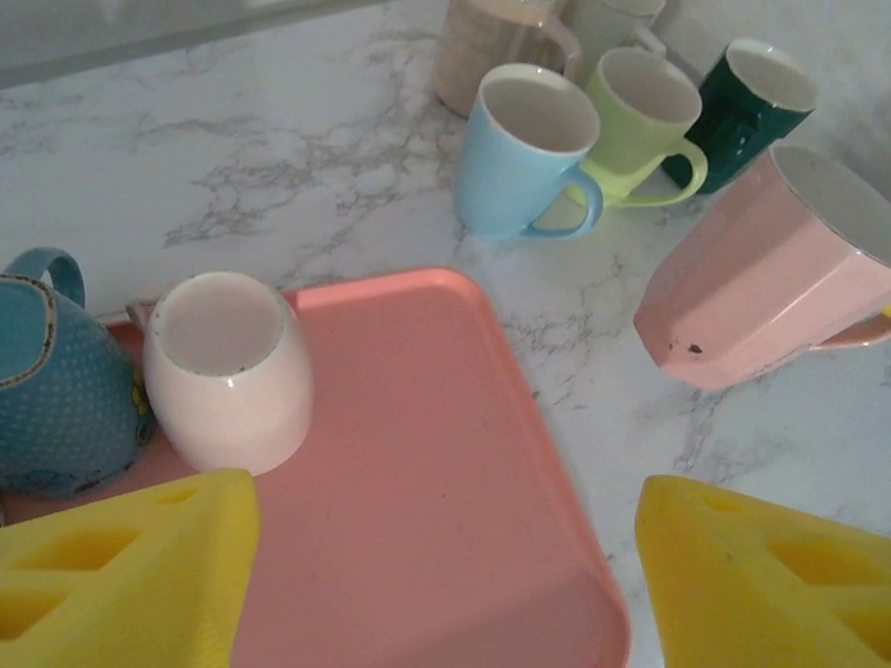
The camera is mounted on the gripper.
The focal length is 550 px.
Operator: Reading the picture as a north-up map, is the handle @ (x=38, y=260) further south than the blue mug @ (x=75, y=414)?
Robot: No.
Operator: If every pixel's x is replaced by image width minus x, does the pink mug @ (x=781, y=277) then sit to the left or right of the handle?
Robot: Left.
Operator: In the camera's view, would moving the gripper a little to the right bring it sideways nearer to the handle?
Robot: No.
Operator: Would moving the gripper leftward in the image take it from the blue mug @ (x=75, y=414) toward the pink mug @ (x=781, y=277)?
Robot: No.
